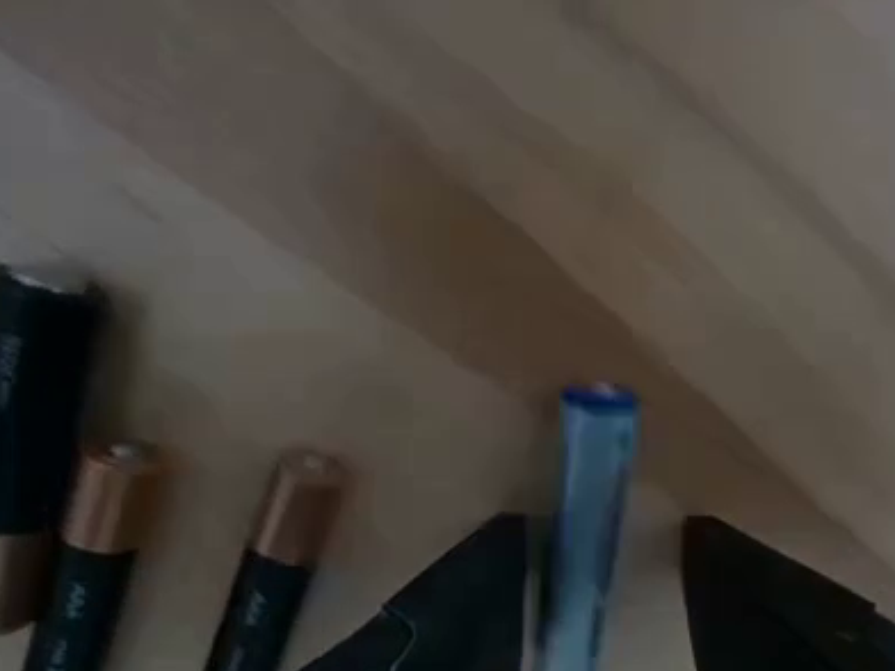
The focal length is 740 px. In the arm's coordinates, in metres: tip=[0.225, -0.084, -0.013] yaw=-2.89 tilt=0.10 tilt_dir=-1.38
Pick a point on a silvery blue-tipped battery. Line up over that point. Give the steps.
Silvery blue-tipped battery: pixel (601, 407)
Spot straight below the gripper: (599, 543)
Error right in the image ~ -0.002 m
Error up in the image ~ 0.022 m
Image right, in the arm's axes = (cos(yaw), sin(yaw)) = (cos(-2.89), sin(-2.89)) = (-0.969, -0.249)
Image up, in the arm's axes = (-sin(yaw), cos(yaw)) = (0.249, -0.969)
Move = error right * image right + error up * image up = -0.002 * (-0.969, -0.249) + 0.022 * (0.249, -0.969) = (0.007, -0.021) m
Goal = tip + move = (0.225, -0.084) + (0.007, -0.021) = (0.232, -0.105) m
Distance to move = sqrt(0.007**2 + (-0.021)**2) = 0.022 m
Already lined up (within 0.02 m)? 0.022 >= 0.02, so no
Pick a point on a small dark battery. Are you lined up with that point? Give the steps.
Small dark battery: pixel (37, 304)
Spot straight below the gripper: (599, 543)
Error right in the image ~ -0.069 m
Error up in the image ~ 0.036 m
Image right, in the arm's axes = (cos(yaw), sin(yaw)) = (cos(-2.89), sin(-2.89)) = (-0.969, -0.249)
Image up, in the arm's axes = (-sin(yaw), cos(yaw)) = (0.249, -0.969)
Move = error right * image right + error up * image up = -0.069 * (-0.969, -0.249) + 0.036 * (0.249, -0.969) = (0.076, -0.018) m
Goal = tip + move = (0.225, -0.084) + (0.076, -0.018) = (0.301, -0.102) m
Distance to move = sqrt(0.076**2 + (-0.018)**2) = 0.078 m
Lined up (within 0.02 m)? 0.078 >= 0.02, so no
